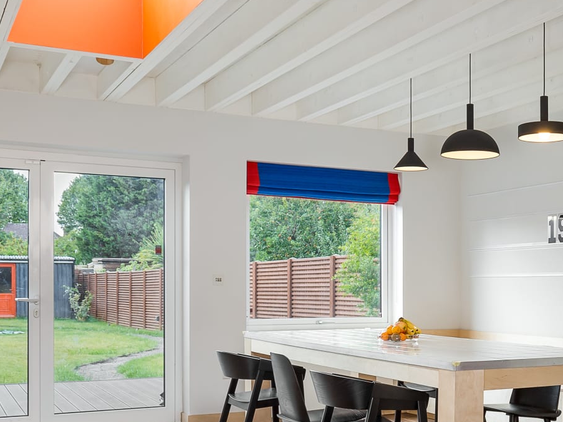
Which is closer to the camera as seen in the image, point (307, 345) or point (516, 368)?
point (516, 368)

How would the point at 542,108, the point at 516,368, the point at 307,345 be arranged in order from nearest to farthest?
the point at 516,368, the point at 542,108, the point at 307,345

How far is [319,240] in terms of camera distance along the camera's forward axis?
7348 mm

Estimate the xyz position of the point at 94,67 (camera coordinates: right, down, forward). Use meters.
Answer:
(-1.20, -0.94, 6.30)

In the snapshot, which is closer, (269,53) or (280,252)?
(269,53)

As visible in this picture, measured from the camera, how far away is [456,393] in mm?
3586

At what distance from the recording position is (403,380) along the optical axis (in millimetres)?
4068

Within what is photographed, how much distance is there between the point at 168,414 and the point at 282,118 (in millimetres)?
2468

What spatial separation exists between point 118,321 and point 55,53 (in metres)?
2.03

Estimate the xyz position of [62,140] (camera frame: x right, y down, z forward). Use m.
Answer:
(-1.47, -0.47, 6.55)

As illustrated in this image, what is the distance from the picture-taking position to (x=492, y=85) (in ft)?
19.0

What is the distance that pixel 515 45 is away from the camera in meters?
5.06

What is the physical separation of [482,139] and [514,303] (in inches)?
96.8

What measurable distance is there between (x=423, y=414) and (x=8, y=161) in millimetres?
3921

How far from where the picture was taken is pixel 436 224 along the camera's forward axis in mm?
7527

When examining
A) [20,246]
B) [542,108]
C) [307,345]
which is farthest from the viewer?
[20,246]

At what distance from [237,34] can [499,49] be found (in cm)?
152

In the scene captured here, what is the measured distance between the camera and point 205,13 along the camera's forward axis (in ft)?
14.6

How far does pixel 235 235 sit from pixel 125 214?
810mm

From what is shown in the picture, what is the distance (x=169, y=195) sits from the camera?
23.0ft

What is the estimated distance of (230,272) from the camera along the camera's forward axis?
6.86 meters

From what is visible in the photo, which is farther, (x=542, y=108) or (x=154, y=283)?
(x=154, y=283)

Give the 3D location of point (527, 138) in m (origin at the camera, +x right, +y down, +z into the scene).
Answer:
(1.27, -0.38, 4.43)
